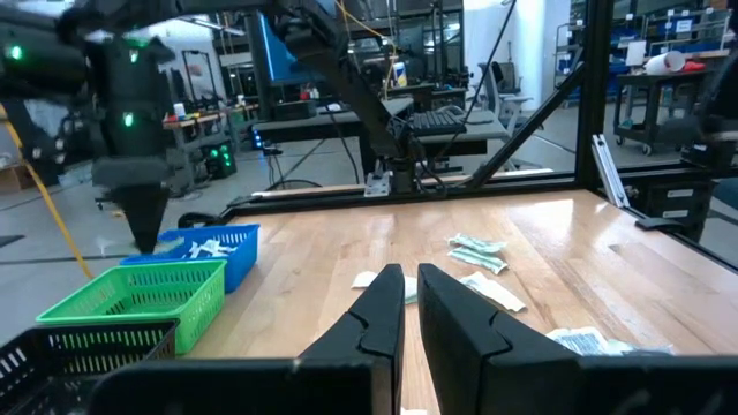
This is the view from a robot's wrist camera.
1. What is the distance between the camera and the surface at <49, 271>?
roughly 105.8 in
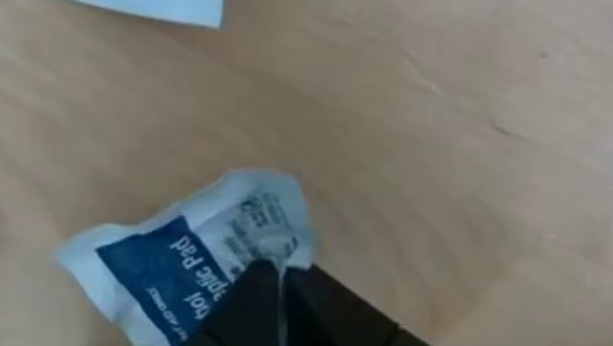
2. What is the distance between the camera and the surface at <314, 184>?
roughly 4.1 in
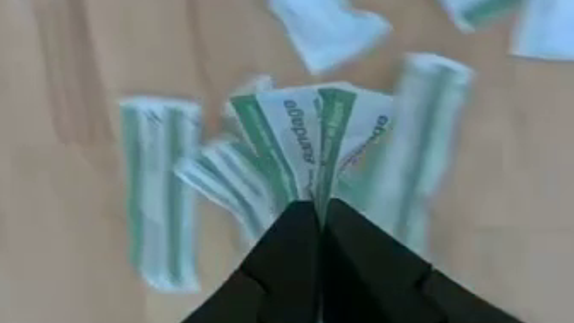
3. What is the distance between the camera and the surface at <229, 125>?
roughly 8.8 in
